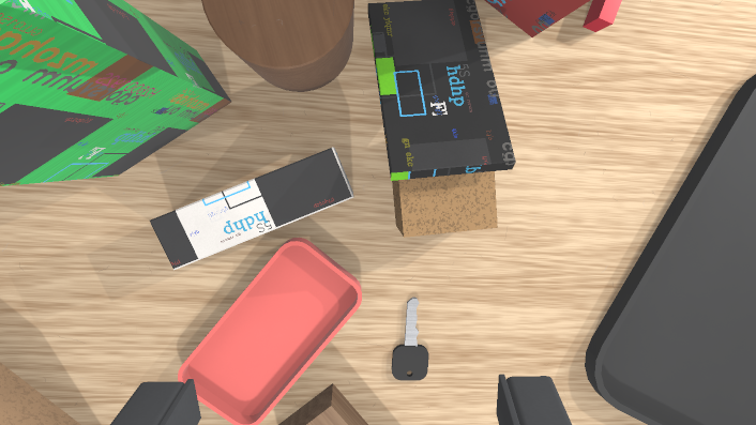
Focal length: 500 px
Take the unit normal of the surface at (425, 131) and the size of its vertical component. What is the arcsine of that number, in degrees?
58°
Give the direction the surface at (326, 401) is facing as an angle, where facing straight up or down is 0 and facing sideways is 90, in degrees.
90°
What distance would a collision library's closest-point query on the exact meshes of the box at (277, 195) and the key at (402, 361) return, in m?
0.077 metres
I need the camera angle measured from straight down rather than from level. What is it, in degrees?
7°
